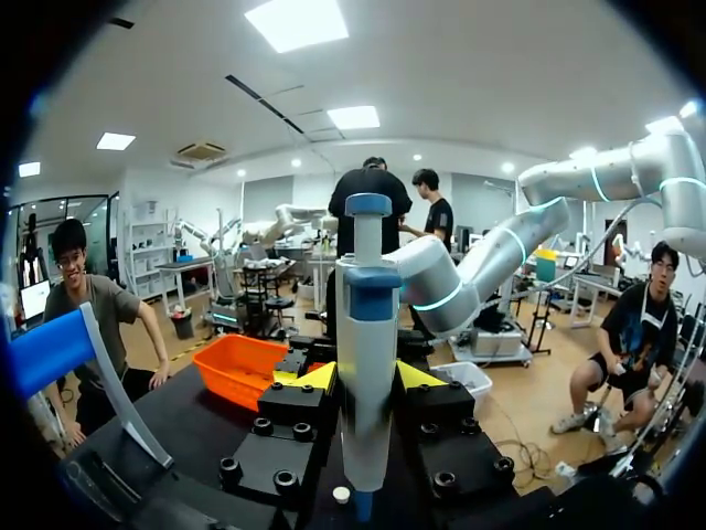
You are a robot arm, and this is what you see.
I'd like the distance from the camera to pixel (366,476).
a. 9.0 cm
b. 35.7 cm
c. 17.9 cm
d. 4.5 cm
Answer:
a.
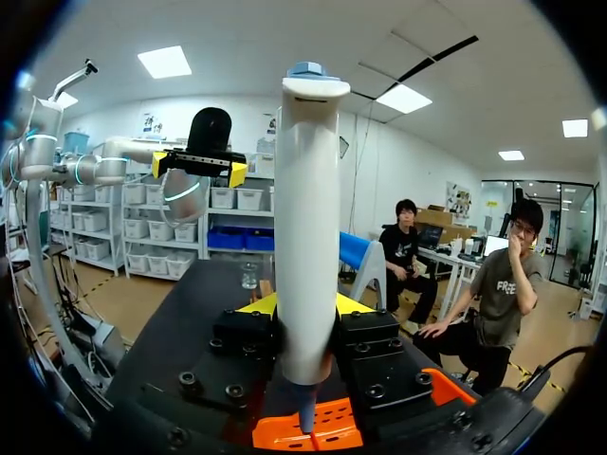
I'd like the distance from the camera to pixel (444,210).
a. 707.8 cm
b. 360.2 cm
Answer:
b.
